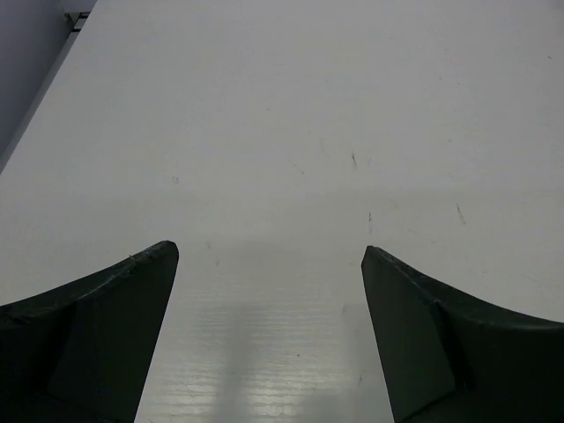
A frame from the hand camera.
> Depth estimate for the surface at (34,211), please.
27.3 centimetres
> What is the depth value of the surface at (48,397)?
7.2 centimetres
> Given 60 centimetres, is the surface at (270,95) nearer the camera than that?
yes
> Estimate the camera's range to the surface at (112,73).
36.0 centimetres
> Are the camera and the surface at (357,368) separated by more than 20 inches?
no
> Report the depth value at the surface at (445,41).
34.6 centimetres
